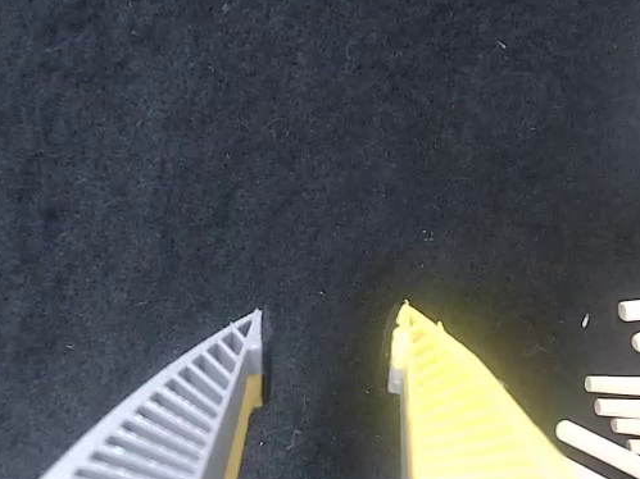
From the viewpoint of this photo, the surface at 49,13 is 18 centimeters away.
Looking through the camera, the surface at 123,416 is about 9 centimeters away.
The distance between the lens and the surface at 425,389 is 11 centimeters.
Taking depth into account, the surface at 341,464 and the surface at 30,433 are 9 centimeters apart.
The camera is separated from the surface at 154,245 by 17 centimeters.
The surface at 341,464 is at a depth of 16 centimeters.
